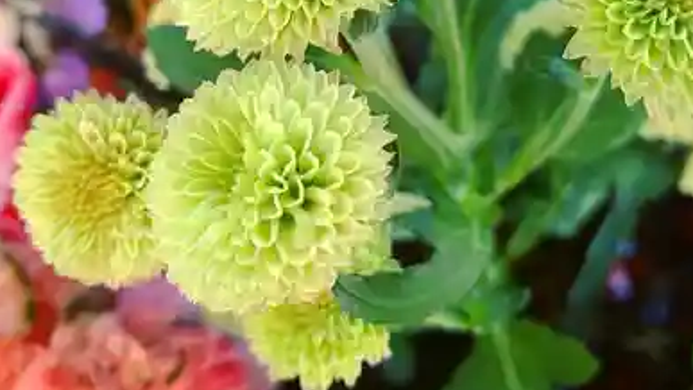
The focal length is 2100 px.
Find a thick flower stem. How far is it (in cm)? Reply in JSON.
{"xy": [446, 2], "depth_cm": 37.5}
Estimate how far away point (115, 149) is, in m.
0.359
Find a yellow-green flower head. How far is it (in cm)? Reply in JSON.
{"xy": [269, 186], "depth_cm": 32.0}
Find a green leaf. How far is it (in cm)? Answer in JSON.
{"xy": [419, 281], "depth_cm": 37.8}
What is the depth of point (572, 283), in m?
0.481
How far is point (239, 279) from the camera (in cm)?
32.2
